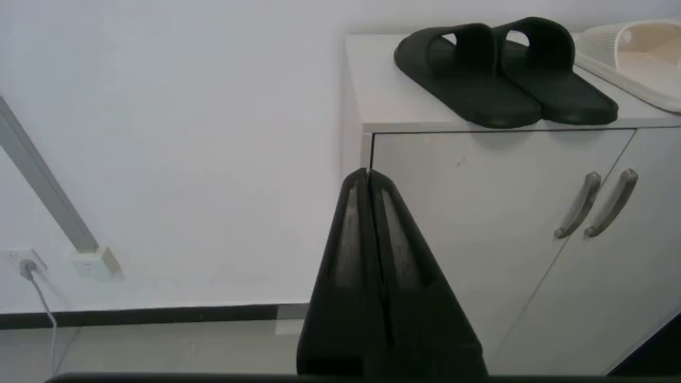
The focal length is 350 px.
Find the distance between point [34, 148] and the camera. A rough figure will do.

approx. 663 mm

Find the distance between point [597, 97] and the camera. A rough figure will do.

approx. 341 mm

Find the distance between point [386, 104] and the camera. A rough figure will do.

approx. 354 mm

